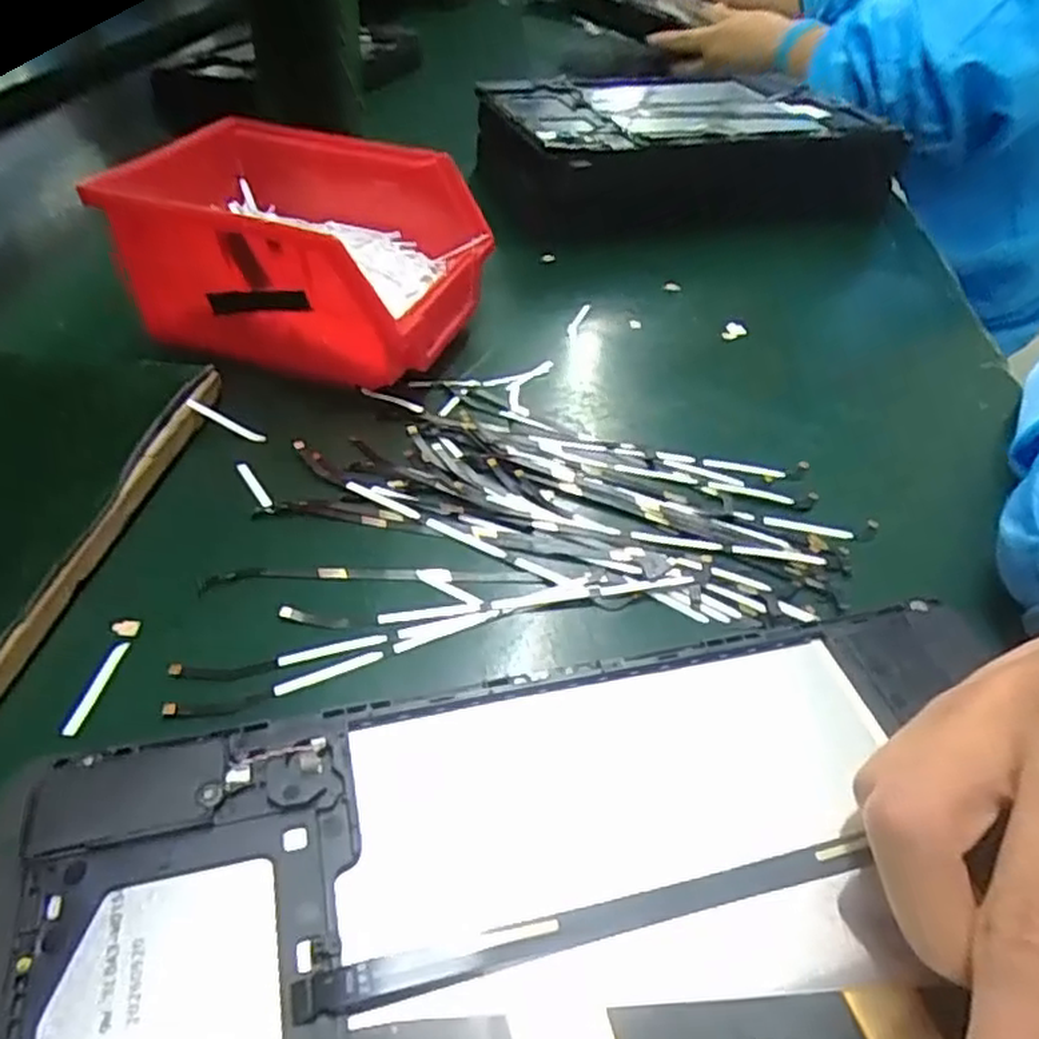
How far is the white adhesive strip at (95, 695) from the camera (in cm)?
22.4
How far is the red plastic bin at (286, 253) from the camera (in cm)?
35.9
